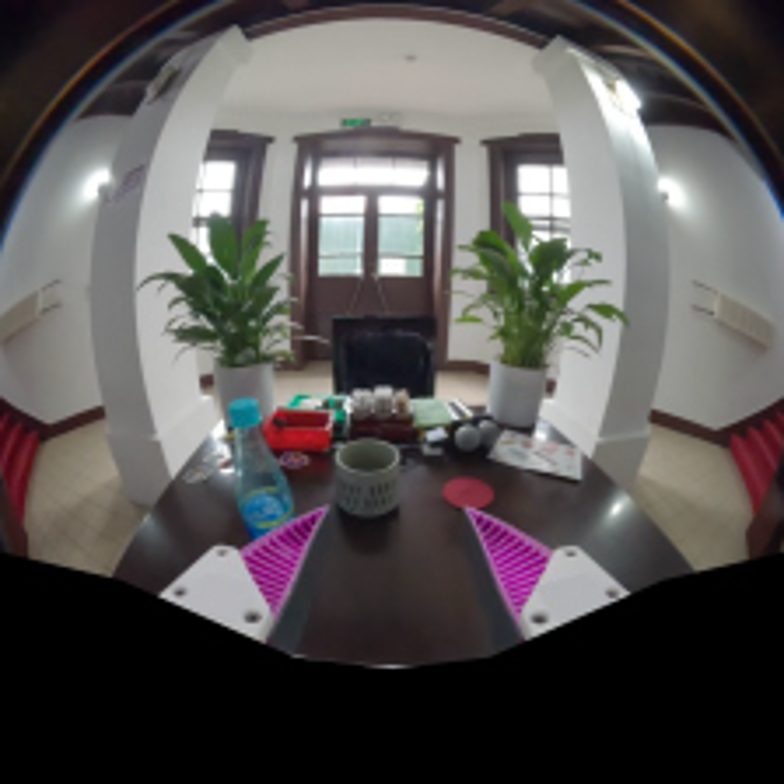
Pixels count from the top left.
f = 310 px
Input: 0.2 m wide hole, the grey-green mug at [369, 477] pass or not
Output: Yes
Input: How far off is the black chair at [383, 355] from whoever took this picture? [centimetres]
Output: The black chair at [383, 355] sits 115.0 cm from the camera.
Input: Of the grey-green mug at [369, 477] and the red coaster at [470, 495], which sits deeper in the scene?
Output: Of the grey-green mug at [369, 477] and the red coaster at [470, 495], the one farther from the camera is the red coaster.
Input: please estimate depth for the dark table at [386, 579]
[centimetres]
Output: The dark table at [386, 579] is at a depth of 33.6 cm.
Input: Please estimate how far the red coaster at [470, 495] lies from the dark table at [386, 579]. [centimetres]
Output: The dark table at [386, 579] lies at a distance from the red coaster at [470, 495] of about 21.9 cm.
